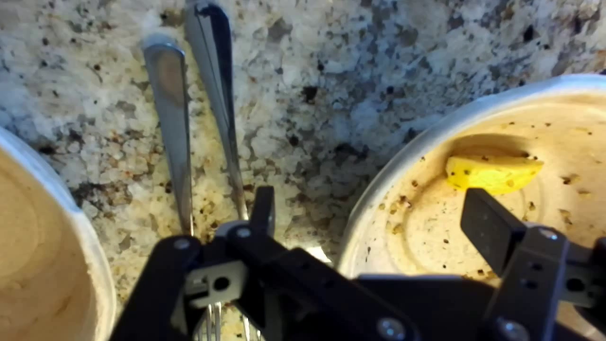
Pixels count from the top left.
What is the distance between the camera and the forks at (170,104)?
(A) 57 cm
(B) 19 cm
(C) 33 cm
B
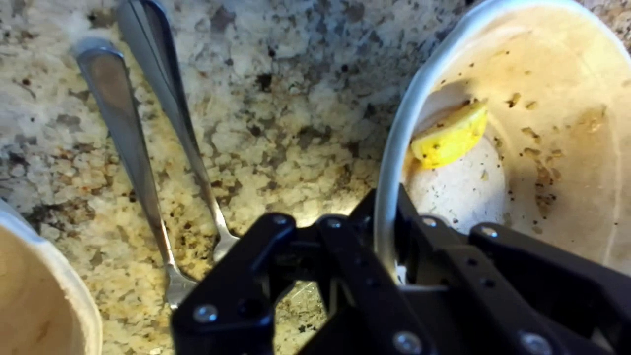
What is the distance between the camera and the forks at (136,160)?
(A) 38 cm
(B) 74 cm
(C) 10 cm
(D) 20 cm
D
